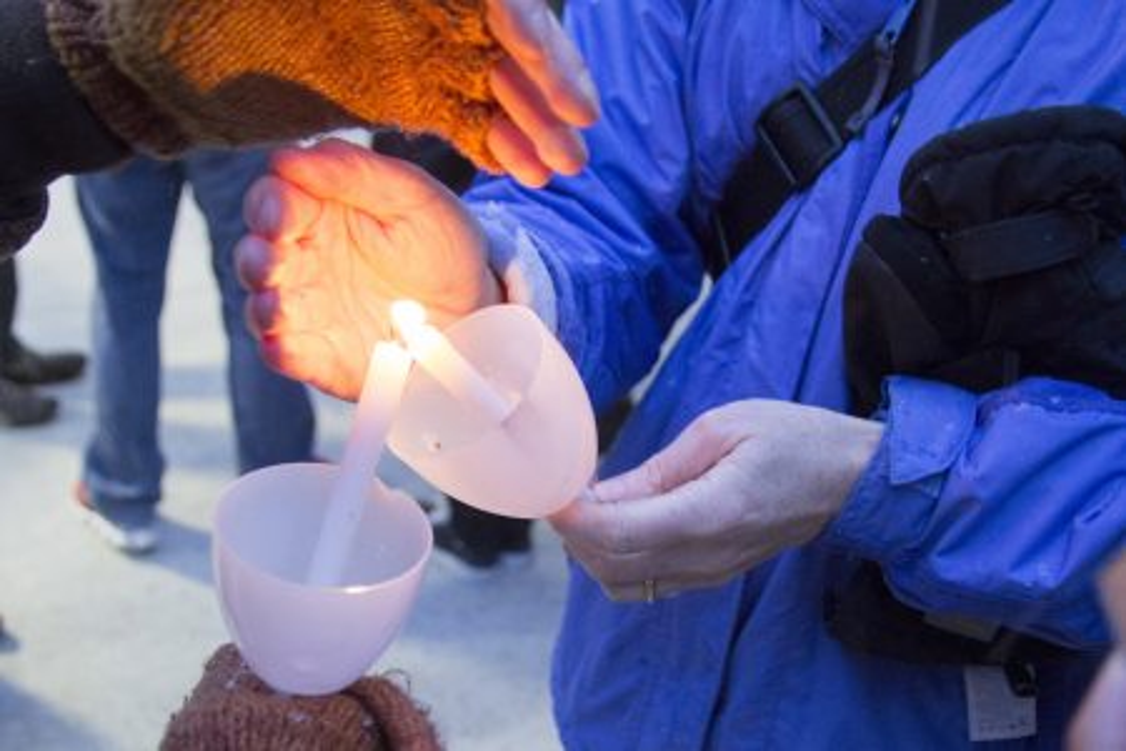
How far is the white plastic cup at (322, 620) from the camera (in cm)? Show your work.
Edges: (322, 462), (322, 695)
Real span ≈ 12.0 cm
Span in the image = 695 - 462 = 233 px
Focal length ≈ 1280 px
Distance from the camera = focal length × real span / span in the image = 1280 × 12.0 / 233 = 65.9 cm
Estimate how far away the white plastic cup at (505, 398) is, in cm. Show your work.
Edges: (502, 303), (502, 516)
Real span ≈ 12.0 cm
Span in the image = 516 - 303 = 213 px
Distance from the camera = focal length × real span / span in the image = 1280 × 12.0 / 213 = 72.1 cm
